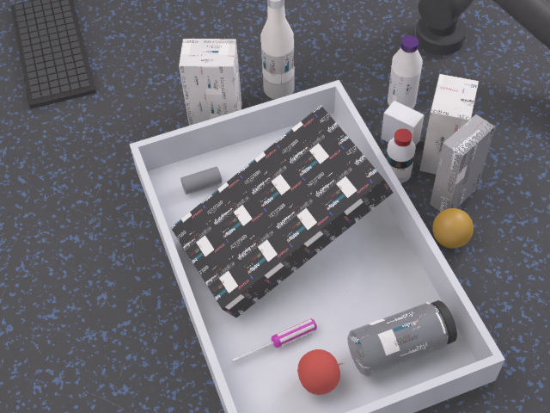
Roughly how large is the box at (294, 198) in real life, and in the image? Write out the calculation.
Physical span ≈ 31.8 cm
Edges: (200, 274), (357, 148)
Apparent span = √((357 − 200)² + (274 − 148)²) = 201 px
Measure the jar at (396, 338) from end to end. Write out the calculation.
Physical span ≈ 16.3 cm
Edges: (351, 356), (453, 318)
Apparent span = √((453 − 351)² + (356 − 318)²) = 109 px
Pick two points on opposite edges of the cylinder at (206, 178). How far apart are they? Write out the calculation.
Physical span ≈ 7.0 cm
Edges: (182, 186), (220, 174)
Apparent span = √((220 − 182)² + (186 − 174)²) = 40 px
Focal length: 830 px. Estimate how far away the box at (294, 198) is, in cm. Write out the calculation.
Distance from the camera = focal length × physical span / apparent span = 830 × 31.8 / 201 = 131.3 cm
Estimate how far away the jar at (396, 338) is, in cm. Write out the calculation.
Distance from the camera = focal length × physical span / apparent span = 830 × 16.3 / 109 = 124.1 cm
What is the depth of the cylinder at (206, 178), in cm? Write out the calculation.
Distance from the camera = focal length × physical span / apparent span = 830 × 7.0 / 40 = 145.2 cm
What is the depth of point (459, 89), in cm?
139.7
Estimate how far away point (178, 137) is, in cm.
147.2
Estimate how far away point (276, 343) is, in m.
1.289
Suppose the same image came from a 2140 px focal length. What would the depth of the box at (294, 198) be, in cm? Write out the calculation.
Distance from the camera = focal length × physical span / apparent span = 2140 × 31.8 / 201 = 338.6 cm
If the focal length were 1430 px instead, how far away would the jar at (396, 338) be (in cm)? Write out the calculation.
Distance from the camera = focal length × physical span / apparent span = 1430 × 16.3 / 109 = 213.8 cm
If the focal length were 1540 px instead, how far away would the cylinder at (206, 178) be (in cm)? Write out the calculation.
Distance from the camera = focal length × physical span / apparent span = 1540 × 7.0 / 40 = 269.5 cm
